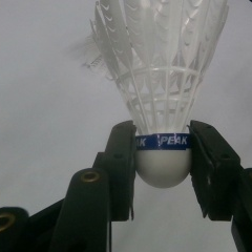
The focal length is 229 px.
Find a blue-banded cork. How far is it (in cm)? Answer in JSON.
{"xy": [163, 167], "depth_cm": 9.1}
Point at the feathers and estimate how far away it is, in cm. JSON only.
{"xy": [161, 63], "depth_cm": 8.6}
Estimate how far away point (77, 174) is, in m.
0.07
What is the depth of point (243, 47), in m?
0.37
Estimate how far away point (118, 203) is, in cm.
7.6
